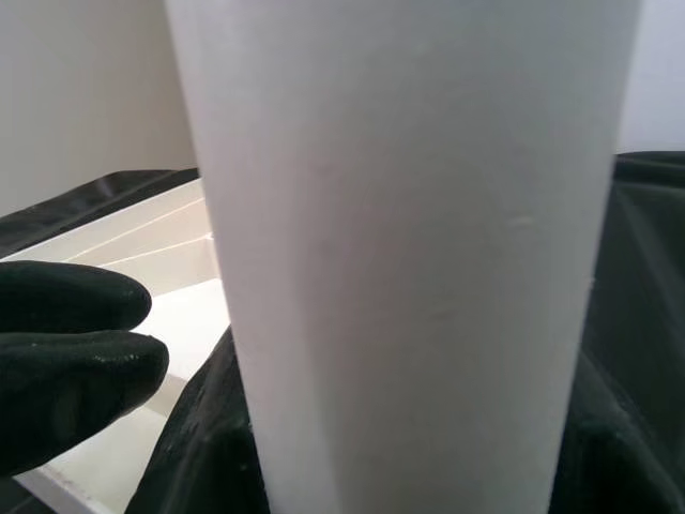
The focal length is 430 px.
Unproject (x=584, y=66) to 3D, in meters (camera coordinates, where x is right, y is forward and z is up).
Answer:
(0.026, 0.046, 0.020)

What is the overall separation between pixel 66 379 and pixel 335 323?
0.212 feet

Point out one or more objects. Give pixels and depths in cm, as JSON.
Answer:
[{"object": "leg", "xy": [419, 245], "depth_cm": 4.9}]

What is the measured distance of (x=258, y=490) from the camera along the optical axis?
0.201 ft

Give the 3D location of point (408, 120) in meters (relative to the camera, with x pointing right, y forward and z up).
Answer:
(0.007, 0.045, 0.014)

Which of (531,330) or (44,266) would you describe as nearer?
(531,330)

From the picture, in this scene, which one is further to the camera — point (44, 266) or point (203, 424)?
point (44, 266)

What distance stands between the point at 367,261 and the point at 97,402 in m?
0.07

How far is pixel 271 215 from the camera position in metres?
0.05

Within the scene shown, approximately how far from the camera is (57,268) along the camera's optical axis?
4.60 inches

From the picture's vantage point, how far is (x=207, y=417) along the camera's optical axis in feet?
0.20

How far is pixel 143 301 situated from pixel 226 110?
0.320 ft

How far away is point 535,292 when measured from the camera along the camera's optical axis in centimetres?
5.3

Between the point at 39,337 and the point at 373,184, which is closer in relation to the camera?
the point at 373,184

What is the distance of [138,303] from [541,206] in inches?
4.62

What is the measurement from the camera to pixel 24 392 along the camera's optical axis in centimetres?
7.7

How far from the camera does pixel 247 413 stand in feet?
0.20

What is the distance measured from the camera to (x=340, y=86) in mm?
45
